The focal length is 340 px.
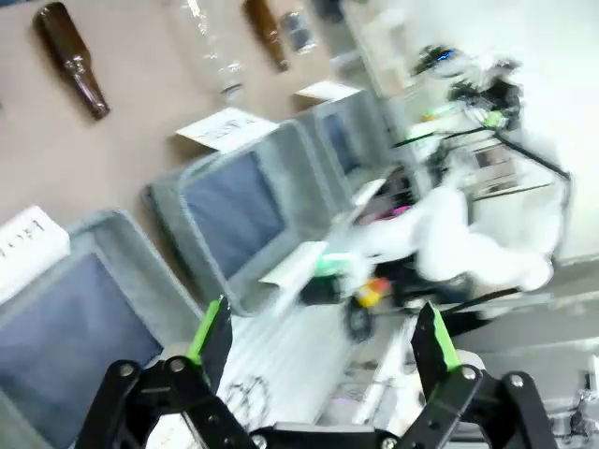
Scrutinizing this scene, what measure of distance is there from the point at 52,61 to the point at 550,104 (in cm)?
354.0

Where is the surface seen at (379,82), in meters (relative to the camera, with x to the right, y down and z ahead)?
(0.419, -0.768, 1.632)

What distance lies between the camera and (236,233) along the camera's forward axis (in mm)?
568

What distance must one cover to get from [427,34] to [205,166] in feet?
10.448

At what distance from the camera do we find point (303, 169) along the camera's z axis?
2.041ft

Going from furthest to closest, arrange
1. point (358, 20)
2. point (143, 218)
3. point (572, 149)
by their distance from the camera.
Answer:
point (572, 149) → point (358, 20) → point (143, 218)

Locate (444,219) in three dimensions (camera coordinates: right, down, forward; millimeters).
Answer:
(356, -25, 784)

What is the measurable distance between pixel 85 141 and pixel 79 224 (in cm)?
15.9

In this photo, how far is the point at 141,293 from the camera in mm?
401

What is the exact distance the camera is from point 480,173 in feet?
8.000

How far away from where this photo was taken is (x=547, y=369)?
2.133 meters

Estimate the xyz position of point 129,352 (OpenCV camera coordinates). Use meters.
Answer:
(-0.224, 0.162, 0.390)

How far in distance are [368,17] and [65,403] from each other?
214.4 centimetres

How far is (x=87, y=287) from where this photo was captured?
1.186ft

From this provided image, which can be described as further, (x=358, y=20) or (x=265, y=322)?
(x=358, y=20)

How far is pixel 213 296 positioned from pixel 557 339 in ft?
10.418

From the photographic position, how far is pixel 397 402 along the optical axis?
3.390 ft

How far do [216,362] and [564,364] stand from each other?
10.396 feet

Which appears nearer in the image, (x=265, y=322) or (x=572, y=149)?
(x=265, y=322)

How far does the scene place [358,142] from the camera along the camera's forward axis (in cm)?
89.2

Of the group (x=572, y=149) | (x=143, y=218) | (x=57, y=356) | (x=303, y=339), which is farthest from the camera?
(x=572, y=149)

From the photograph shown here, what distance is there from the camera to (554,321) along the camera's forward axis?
2467 millimetres

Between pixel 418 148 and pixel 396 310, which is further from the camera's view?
pixel 418 148
